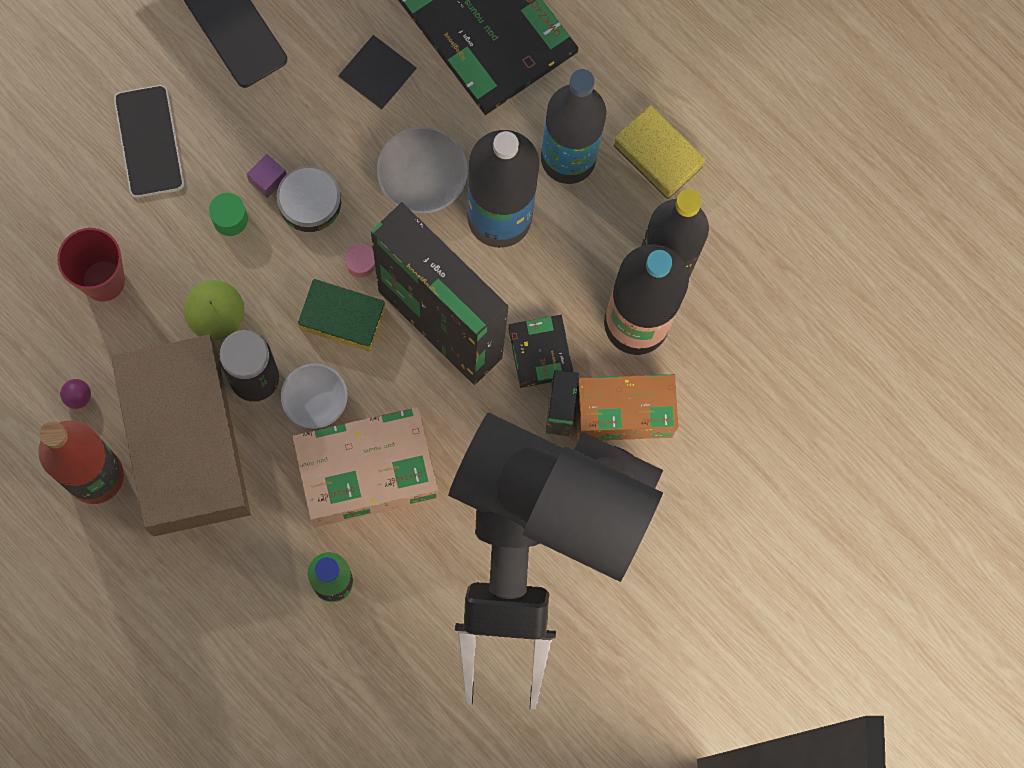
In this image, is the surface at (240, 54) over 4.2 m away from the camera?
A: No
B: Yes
A
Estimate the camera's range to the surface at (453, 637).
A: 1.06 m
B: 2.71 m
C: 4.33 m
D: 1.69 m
B
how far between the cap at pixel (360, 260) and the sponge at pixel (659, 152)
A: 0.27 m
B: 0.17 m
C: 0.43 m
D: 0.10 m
C
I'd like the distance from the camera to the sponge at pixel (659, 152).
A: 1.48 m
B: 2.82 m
B
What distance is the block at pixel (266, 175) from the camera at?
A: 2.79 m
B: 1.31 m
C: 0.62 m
A
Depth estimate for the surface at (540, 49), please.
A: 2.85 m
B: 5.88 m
A
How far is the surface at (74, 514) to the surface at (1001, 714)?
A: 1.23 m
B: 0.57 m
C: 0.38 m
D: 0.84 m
A
